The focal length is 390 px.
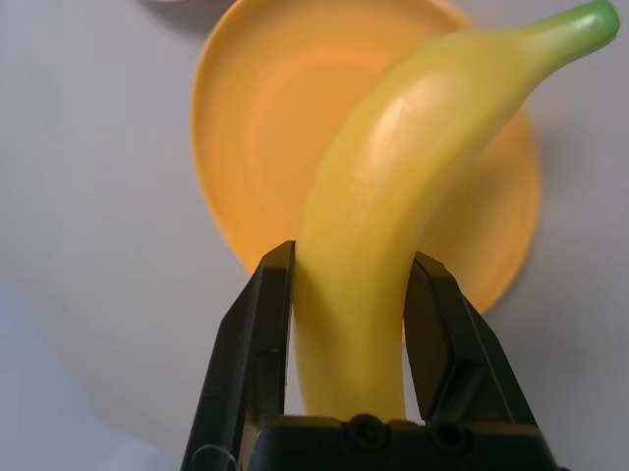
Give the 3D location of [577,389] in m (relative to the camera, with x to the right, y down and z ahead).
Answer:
(0.125, 0.072, 0.182)

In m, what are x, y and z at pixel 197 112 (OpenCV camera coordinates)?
(-0.065, -0.069, 0.214)

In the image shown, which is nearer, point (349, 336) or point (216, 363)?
point (216, 363)

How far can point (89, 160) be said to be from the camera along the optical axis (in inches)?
12.87

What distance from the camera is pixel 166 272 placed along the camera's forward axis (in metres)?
0.334

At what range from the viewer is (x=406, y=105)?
9.3cm

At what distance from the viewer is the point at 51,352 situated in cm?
46.4

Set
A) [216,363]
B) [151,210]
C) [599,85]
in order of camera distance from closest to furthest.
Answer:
[216,363], [599,85], [151,210]

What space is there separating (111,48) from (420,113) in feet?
0.825

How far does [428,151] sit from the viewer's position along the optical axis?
9.3 centimetres

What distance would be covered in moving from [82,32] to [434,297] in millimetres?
303

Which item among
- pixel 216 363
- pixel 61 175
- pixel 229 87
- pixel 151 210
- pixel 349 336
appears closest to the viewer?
pixel 216 363

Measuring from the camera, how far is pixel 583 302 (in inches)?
6.49

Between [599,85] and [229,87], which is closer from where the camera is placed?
[599,85]

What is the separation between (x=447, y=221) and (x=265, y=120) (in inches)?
4.25

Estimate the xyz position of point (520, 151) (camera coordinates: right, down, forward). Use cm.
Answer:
(7.8, -3.3, 14.7)

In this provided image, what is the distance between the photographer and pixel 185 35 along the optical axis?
21.8 cm

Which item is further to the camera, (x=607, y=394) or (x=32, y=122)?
(x=32, y=122)

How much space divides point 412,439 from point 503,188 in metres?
0.127

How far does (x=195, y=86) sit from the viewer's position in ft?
0.672

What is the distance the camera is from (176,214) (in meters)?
0.291

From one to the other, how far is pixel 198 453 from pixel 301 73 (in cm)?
16.9

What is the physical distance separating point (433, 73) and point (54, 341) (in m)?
0.518
